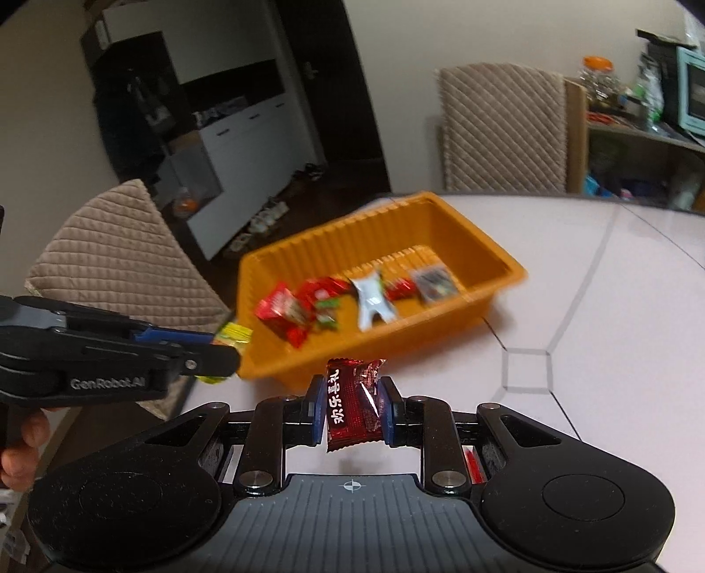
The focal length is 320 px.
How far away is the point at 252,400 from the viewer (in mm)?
328

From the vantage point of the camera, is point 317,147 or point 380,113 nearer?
point 380,113

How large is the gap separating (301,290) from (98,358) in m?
0.314

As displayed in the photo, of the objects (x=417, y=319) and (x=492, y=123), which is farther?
(x=492, y=123)

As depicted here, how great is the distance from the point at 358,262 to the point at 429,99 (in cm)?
106.2

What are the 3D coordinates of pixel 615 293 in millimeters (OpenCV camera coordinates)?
(315, -14, 301)

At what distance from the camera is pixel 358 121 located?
2.683 m

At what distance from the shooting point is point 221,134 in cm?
199.0

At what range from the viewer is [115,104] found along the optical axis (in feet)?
4.524

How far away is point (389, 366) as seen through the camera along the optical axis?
320mm

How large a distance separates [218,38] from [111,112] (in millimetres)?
1019

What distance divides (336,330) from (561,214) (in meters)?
0.399

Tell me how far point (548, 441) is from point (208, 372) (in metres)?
0.158

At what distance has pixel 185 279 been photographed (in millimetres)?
898

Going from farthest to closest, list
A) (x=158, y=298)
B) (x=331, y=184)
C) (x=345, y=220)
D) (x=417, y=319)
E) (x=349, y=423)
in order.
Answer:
(x=331, y=184) > (x=158, y=298) > (x=345, y=220) > (x=417, y=319) > (x=349, y=423)

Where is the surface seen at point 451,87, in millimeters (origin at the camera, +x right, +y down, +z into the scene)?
(326, -707, 871)

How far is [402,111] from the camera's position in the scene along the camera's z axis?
1191 mm

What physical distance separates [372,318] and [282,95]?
2.966m

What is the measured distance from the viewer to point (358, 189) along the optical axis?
2.514 meters

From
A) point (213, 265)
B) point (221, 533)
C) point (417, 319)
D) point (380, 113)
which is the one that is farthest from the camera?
point (213, 265)

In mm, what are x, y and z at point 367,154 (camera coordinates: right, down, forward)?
(148, -1425, 2913)

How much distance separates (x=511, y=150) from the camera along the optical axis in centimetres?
92.4

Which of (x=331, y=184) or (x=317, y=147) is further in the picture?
(x=317, y=147)
